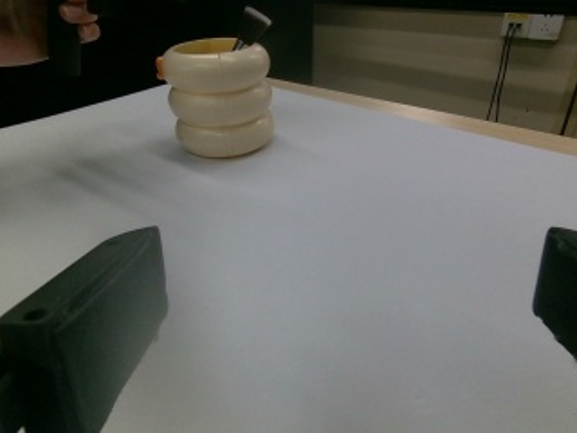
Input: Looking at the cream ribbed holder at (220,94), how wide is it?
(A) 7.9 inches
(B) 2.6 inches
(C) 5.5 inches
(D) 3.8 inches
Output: D
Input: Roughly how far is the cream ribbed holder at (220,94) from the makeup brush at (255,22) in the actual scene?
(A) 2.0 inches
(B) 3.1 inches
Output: B
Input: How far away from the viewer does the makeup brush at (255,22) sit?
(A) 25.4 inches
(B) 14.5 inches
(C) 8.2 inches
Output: B
